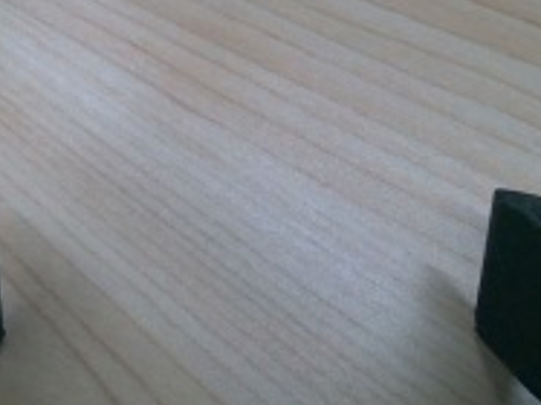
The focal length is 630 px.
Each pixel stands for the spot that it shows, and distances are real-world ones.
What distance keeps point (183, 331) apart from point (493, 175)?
0.210ft

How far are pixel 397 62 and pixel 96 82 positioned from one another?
61 millimetres

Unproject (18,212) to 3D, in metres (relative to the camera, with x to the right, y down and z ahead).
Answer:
(-0.045, 0.002, 0.107)

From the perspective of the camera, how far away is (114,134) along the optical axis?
0.117 m

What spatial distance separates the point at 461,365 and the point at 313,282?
0.086 feet

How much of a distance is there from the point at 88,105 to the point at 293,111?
0.040 metres

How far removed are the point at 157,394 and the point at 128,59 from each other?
6.7 centimetres

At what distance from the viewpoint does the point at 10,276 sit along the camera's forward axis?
102 millimetres

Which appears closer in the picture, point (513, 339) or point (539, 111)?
point (513, 339)

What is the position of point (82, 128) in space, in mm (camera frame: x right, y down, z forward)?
(-36, -14, 117)

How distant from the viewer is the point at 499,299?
0.091m

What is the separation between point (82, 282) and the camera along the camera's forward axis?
0.338 ft

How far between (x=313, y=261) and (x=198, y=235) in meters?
0.020

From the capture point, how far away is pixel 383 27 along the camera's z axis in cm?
13.7

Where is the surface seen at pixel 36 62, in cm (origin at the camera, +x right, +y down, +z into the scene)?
(-4.8, -2.9, 12.3)

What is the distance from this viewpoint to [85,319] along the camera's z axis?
100 mm

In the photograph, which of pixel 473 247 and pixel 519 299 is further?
pixel 473 247

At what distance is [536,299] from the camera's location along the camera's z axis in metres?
0.082

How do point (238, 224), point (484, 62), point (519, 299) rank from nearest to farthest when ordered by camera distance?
point (519, 299)
point (238, 224)
point (484, 62)

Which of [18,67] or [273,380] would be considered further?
[18,67]

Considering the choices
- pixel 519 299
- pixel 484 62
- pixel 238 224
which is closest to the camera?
pixel 519 299

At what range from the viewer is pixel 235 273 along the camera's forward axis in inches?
4.23

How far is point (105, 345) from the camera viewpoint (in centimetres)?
9.9
